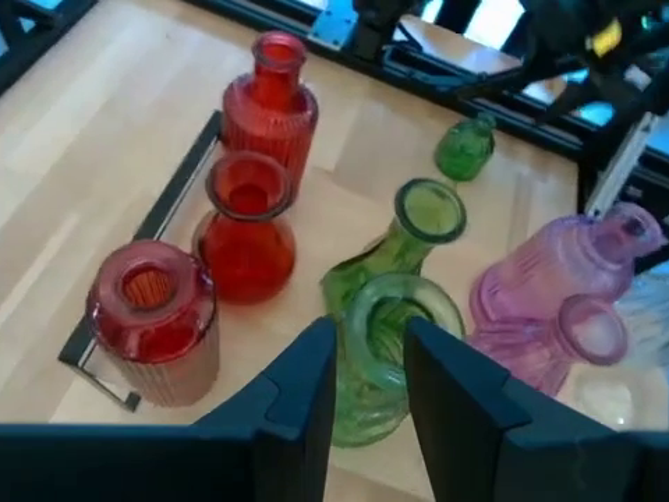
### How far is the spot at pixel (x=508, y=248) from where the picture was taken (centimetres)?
56.9 cm

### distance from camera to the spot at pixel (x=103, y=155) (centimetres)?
50.2 cm

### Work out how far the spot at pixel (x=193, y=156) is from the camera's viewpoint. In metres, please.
0.309 m

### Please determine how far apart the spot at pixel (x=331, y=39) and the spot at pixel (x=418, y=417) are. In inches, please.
25.4 in

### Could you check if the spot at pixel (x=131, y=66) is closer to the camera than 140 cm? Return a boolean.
True

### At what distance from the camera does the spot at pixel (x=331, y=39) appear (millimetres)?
642 mm

